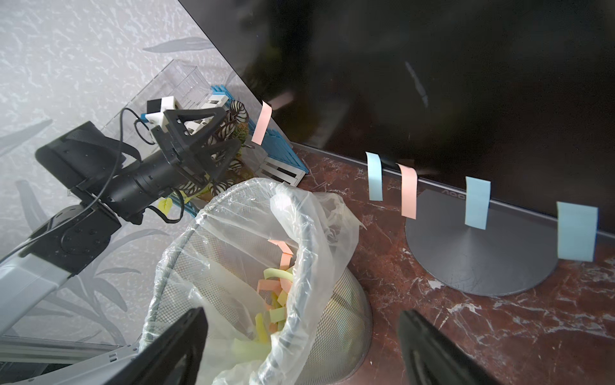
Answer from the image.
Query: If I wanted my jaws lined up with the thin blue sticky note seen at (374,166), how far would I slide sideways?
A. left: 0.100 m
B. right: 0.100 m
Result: B.
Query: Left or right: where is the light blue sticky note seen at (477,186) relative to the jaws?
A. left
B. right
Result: B.
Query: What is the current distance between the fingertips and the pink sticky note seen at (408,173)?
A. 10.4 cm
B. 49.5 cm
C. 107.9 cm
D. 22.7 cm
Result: D.
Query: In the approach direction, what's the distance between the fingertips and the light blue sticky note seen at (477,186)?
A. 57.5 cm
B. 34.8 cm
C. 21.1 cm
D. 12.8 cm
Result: D.
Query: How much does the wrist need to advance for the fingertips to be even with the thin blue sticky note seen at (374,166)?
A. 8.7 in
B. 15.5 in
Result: A.
